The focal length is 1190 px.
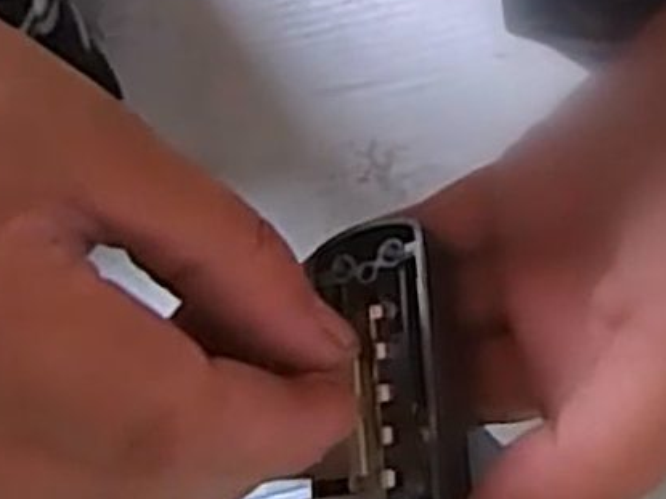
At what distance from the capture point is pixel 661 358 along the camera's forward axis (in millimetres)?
199

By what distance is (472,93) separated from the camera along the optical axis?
505 mm

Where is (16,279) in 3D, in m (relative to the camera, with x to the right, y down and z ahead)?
(-0.046, 0.004, 0.181)

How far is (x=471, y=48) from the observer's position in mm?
514

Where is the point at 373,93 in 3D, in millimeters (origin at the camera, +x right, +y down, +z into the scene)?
(18, -68, 519)

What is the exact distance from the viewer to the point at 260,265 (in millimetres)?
220

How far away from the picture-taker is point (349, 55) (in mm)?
529

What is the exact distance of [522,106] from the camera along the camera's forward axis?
1.625 ft

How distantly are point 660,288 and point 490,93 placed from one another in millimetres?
310

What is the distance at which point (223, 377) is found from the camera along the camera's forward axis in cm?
19.3

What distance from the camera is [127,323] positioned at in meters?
0.188

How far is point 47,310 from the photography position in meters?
0.182

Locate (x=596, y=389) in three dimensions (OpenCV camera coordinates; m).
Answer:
(0.046, 0.025, 0.206)
